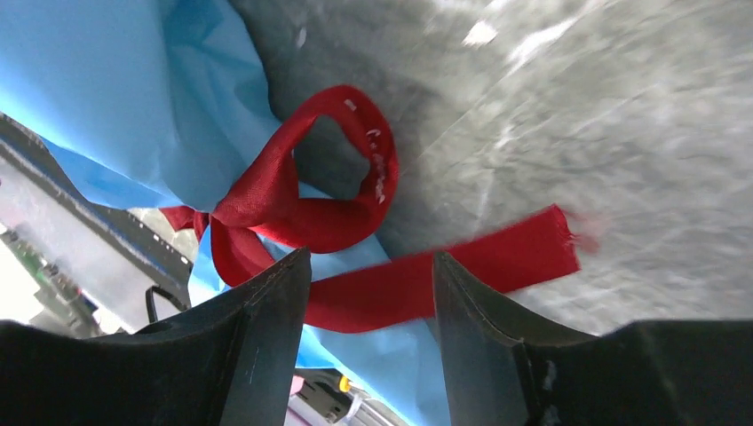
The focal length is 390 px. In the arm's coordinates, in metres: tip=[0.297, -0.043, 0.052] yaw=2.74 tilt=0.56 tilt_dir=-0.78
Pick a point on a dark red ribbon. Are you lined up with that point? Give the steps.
Dark red ribbon: pixel (375, 297)
Where the gripper would land: (417, 201)
Offset right in the picture ≈ 0.001 m
Offset up in the picture ≈ -0.025 m
Picture right, in the arm's axes = (cos(yaw), sin(yaw)) = (cos(2.74), sin(2.74)) = (-0.920, 0.391)
Picture up, in the arm's axes = (-sin(yaw), cos(yaw)) = (-0.391, -0.920)
Move = offset right * picture right + offset up * picture up = 0.001 * (-0.920, 0.391) + (-0.025) * (-0.391, -0.920) = (0.009, 0.023) m
Goal = tip + move = (0.297, -0.043) + (0.009, 0.023) = (0.306, -0.020) m
Distance to move = sqrt(0.009^2 + 0.023^2) = 0.025 m
Lined up (within 0.02 m)? 0.025 >= 0.02, so no
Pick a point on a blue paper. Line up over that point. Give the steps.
Blue paper: pixel (134, 83)
Where the gripper would land: (417, 201)
Offset right in the picture ≈ -0.068 m
Offset up in the picture ≈ 0.066 m
Picture right, in the arm's axes = (cos(yaw), sin(yaw)) = (cos(2.74), sin(2.74)) = (-0.920, 0.391)
Picture up, in the arm's axes = (-sin(yaw), cos(yaw)) = (-0.391, -0.920)
Move = offset right * picture right + offset up * picture up = -0.068 * (-0.920, 0.391) + 0.066 * (-0.391, -0.920) = (0.037, -0.087) m
Goal = tip + move = (0.297, -0.043) + (0.037, -0.087) = (0.334, -0.130) m
Distance to move = sqrt(0.037^2 + (-0.087)^2) = 0.095 m
Already lined up (within 0.02 m)? 0.095 >= 0.02, so no
